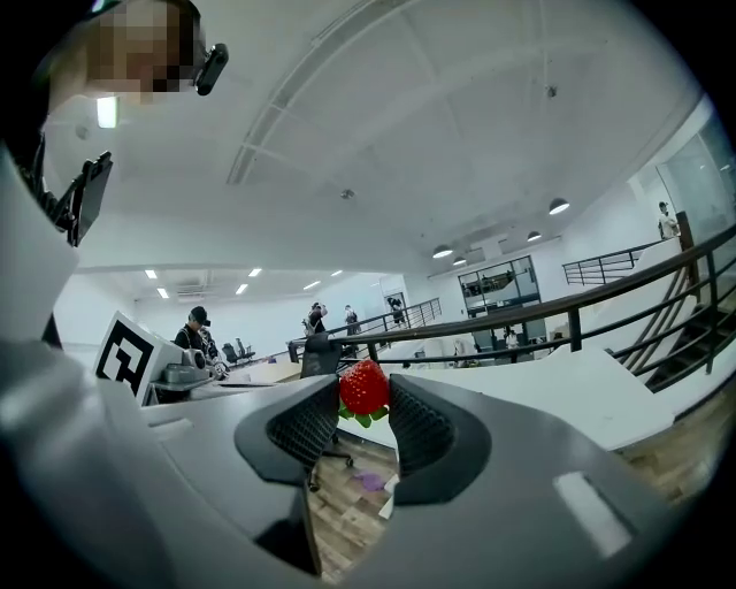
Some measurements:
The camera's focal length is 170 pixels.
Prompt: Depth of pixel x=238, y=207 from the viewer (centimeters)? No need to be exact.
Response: 201 cm

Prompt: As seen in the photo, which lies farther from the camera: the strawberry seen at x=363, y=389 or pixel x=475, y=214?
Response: pixel x=475, y=214

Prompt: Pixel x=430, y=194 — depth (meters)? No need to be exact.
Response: 3.63 m

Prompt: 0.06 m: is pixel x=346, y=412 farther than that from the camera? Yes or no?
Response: yes

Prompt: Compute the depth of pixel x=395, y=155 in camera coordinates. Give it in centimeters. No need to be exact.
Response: 252 cm

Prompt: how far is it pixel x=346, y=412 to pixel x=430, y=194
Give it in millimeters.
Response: 4498 mm

